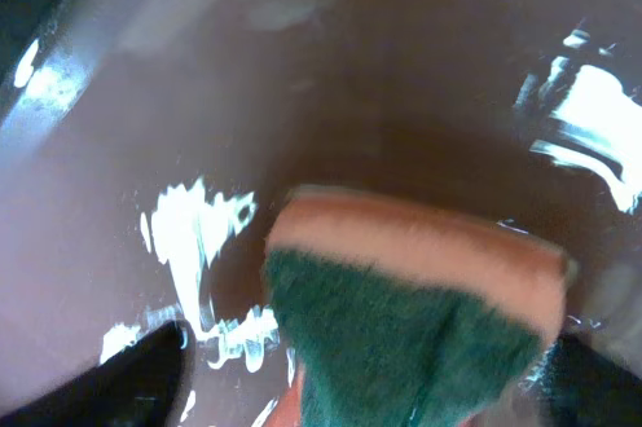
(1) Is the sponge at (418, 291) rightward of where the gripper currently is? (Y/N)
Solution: Y
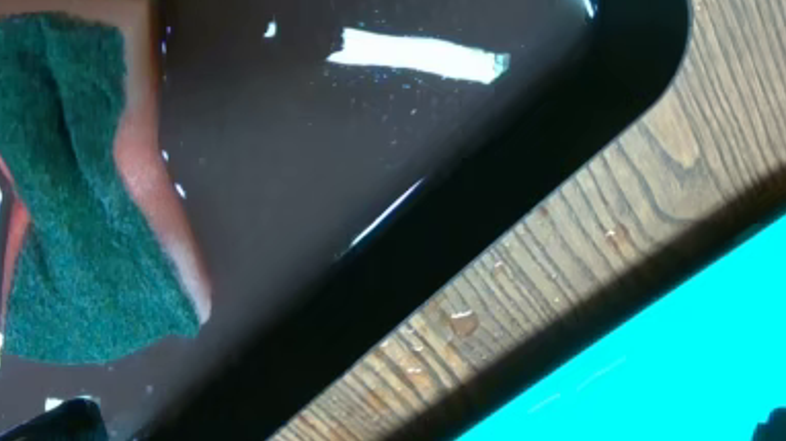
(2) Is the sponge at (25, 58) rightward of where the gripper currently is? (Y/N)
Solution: N
